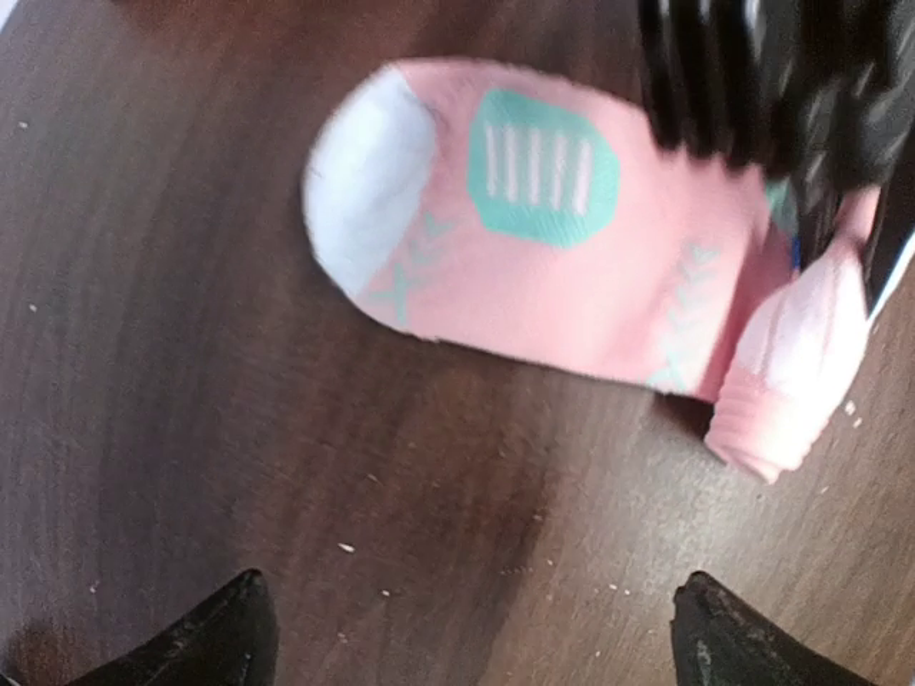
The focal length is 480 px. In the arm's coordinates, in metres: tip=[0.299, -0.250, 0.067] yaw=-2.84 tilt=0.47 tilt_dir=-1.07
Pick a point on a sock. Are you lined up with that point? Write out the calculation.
Sock: at (496, 207)
Going straight down, the gripper lands at: (493, 523)
Offset right in the picture ≈ 0.001 m
Offset up in the picture ≈ 0.102 m
Picture right, in the arm's axes = (cos(yaw), sin(yaw)) = (cos(-2.84), sin(-2.84)) = (-0.955, -0.297)
Picture up, in the arm's axes = (-sin(yaw), cos(yaw)) = (0.297, -0.955)
Move = offset right × picture right + offset up × picture up = 0.001 × (-0.955, -0.297) + 0.102 × (0.297, -0.955) = (0.029, -0.098) m
Target = tip + move = (0.299, -0.250) + (0.029, -0.098) = (0.328, -0.348) m
Distance to move = √(0.029² + (-0.098)²) = 0.102 m
Lined up (within 0.02 m)? 0.102 ≥ 0.02, so no
